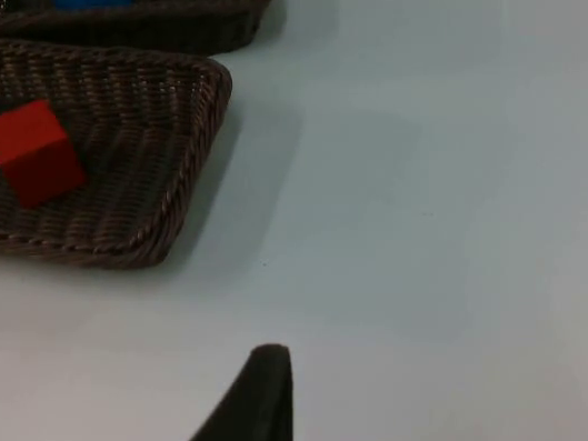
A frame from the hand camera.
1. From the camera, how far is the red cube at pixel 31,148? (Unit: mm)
472 millimetres.
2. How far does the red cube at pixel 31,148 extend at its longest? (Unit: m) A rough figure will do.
0.07 metres.
